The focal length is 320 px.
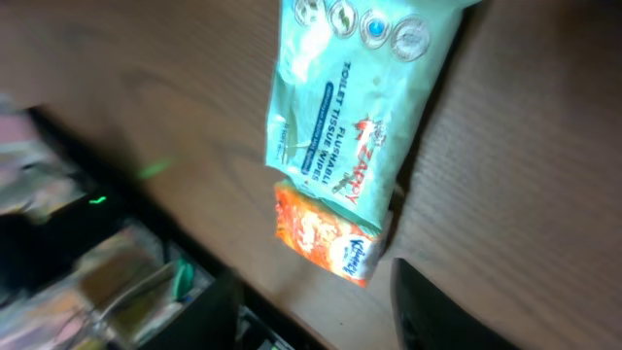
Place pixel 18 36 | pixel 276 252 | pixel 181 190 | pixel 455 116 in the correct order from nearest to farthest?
1. pixel 455 116
2. pixel 276 252
3. pixel 181 190
4. pixel 18 36

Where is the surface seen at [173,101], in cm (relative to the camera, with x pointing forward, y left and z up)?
(25.6, 11.0, 5.9)

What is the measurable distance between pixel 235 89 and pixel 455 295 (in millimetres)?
191

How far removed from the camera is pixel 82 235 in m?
0.357

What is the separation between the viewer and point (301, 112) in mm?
155

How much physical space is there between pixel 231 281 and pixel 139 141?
294 mm

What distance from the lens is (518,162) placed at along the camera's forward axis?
0.445ft

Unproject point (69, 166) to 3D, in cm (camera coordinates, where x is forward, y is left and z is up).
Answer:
(43.9, 33.5, 1.0)

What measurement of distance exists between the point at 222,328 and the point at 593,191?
0.147 metres

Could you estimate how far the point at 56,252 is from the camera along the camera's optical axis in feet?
1.086

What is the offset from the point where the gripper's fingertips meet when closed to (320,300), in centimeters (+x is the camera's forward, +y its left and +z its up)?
(18.8, -1.1, -7.9)

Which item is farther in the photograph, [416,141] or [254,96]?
[254,96]

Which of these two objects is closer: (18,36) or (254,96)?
(254,96)

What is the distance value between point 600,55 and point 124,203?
1.474 feet

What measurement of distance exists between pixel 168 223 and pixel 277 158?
277mm

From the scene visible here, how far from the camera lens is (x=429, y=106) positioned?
0.476 ft

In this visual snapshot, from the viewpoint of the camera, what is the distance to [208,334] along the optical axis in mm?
67

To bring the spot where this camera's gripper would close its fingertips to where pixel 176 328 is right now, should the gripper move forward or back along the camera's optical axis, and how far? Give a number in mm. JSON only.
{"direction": "back", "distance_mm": 33}

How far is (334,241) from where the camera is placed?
0.186 meters

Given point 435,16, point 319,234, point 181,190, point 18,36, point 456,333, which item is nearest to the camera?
point 456,333

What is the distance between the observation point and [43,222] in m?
0.341

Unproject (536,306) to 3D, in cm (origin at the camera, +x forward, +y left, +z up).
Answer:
(16.5, -12.1, -7.0)

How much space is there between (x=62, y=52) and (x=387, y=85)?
1.178ft

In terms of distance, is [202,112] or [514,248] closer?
[514,248]

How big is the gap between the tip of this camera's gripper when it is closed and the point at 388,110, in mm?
76

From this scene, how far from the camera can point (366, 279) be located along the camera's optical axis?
193 mm

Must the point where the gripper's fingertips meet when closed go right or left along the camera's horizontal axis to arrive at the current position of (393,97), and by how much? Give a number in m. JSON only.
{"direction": "right", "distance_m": 0.034}
